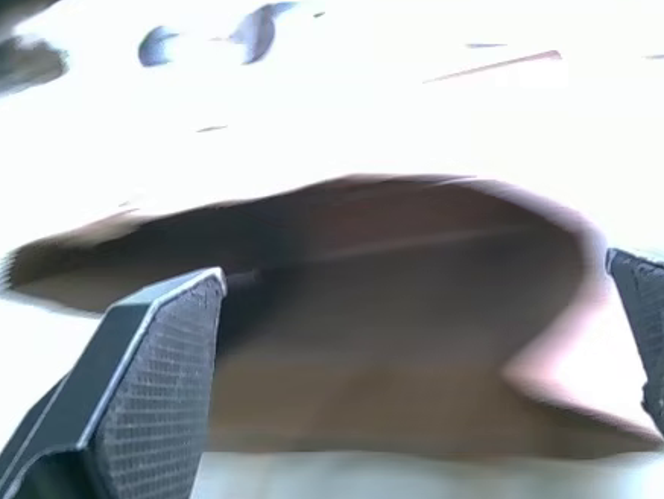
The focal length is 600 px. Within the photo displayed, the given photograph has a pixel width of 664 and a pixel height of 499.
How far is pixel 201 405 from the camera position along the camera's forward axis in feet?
0.307

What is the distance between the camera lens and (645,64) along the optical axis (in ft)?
1.220

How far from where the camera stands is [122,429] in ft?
0.221

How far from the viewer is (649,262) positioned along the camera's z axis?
8.6 cm

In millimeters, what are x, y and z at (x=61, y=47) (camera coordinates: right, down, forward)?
(-75, -56, 168)

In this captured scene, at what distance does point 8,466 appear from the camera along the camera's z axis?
0.201ft

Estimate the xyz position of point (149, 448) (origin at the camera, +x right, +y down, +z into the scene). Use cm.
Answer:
(-2.1, 2.3, 7.2)

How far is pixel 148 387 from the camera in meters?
0.074

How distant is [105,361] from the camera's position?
2.80 inches

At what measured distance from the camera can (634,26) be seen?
39.8 cm

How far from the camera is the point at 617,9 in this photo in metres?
0.402

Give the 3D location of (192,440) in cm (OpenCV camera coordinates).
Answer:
(-2.0, 2.7, 8.7)
